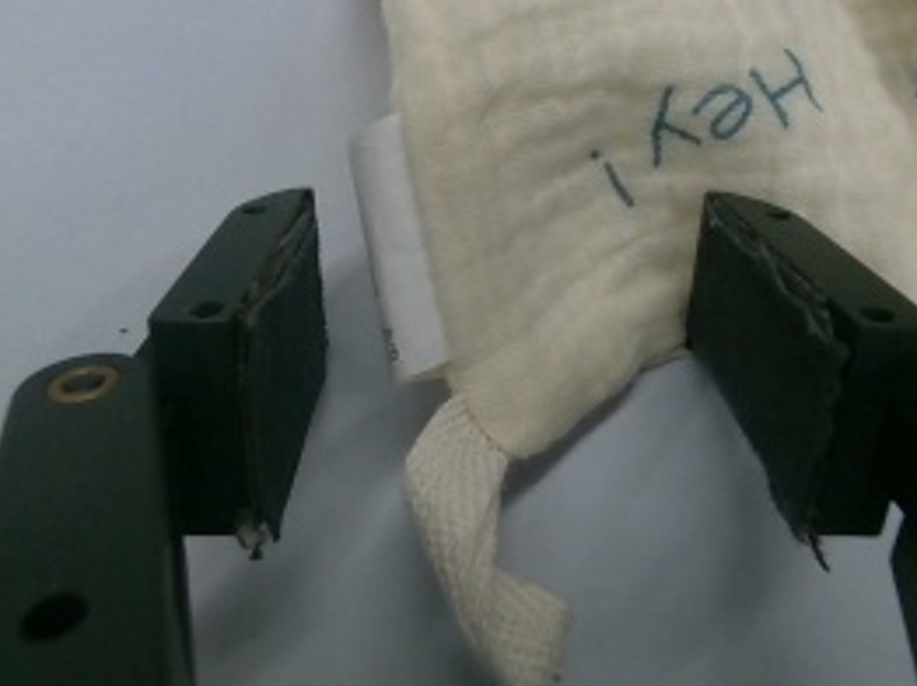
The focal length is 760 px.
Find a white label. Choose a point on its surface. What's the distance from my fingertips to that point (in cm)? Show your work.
Where the fingertips would meet: pixel (527, 313), depth ≈ 11.2 cm
White label: pixel (397, 260), depth ≈ 8.3 cm
Ahead = object depth - fingertip depth = 8.3 - 11.2 = -2.9 cm
Right of the fingertips ≈ -1.7 cm
Down from the fingertips ≈ -0.7 cm
Straight-line distance = √(ahead² + right² + down²) = √((-2.9)² + (-1.7)² + (-0.7)²) = 3.4 cm
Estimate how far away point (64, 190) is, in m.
0.12
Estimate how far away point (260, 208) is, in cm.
9.0
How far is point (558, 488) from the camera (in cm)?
9.9
